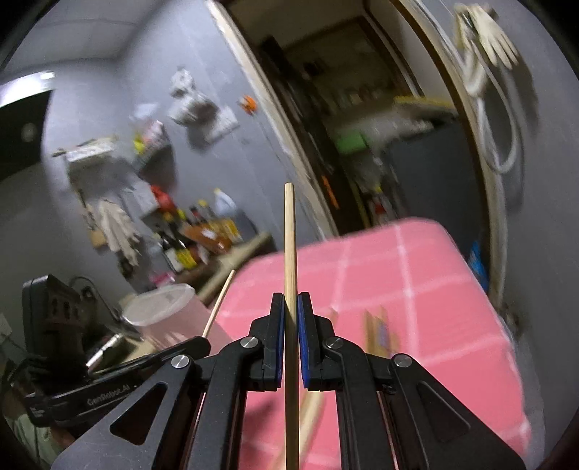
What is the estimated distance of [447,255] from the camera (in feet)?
0.875

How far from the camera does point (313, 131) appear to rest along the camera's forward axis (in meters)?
1.394

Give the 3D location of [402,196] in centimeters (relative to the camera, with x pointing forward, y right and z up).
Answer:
(107.7, 62.5, 24.3)

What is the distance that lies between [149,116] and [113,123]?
0.237 m

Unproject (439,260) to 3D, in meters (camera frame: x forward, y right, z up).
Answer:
(0.266, 0.219, -0.028)

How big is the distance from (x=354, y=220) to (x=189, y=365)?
1.617m

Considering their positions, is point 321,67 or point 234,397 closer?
point 234,397

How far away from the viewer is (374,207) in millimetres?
1733

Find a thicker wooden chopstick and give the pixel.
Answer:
(290, 239)

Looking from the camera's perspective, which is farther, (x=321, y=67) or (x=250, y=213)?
(x=321, y=67)

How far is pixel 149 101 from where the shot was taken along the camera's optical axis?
85.3cm

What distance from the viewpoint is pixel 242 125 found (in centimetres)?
78.1

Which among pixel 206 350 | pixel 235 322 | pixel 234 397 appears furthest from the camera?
pixel 235 322

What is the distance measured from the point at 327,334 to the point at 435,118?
1.299 meters

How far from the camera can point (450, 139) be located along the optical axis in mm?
813

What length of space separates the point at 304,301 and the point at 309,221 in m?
0.778

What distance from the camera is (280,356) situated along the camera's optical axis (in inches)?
2.82

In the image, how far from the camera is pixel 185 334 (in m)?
0.231
